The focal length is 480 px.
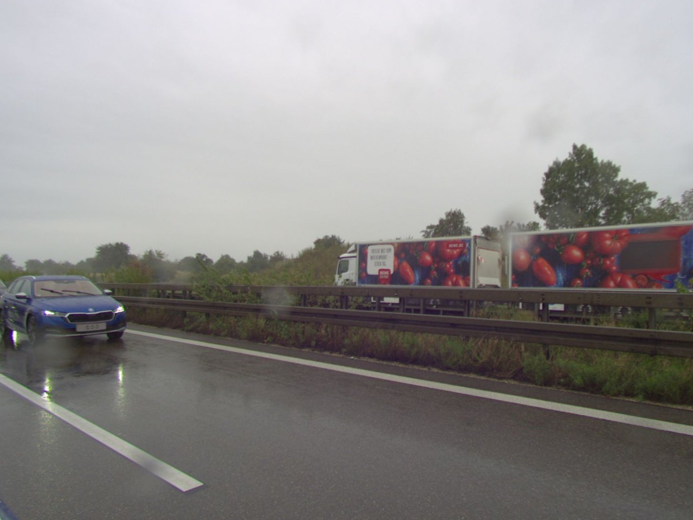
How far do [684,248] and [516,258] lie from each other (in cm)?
616

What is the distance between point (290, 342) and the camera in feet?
32.2

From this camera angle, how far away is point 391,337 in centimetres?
789

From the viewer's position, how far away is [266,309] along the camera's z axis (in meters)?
10.7

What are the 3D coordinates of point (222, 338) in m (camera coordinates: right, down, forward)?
(-2.89, 1.80, 11.31)

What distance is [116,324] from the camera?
11088 mm

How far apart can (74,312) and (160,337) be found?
1.96 m

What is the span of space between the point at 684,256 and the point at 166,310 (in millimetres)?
16997

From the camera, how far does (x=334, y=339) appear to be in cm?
931

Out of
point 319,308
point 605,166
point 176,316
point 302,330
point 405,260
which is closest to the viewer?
point 302,330

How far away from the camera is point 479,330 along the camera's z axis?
718cm

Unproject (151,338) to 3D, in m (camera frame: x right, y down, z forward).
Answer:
(-4.65, 1.83, 11.59)

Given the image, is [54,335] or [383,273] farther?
[383,273]

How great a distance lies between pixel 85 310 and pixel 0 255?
12299 millimetres

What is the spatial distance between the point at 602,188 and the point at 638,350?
50.2 metres

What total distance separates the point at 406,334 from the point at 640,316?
3965 mm

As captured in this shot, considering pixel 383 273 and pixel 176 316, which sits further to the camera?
pixel 383 273

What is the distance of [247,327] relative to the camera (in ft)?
35.7

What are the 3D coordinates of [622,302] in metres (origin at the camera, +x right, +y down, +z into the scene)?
(3.57, 0.53, 6.01)

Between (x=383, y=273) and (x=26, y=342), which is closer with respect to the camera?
(x=26, y=342)

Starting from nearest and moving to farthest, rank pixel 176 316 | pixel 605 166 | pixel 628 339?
pixel 628 339 → pixel 176 316 → pixel 605 166

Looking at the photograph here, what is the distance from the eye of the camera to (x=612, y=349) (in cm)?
591

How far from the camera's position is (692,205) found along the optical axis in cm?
3280
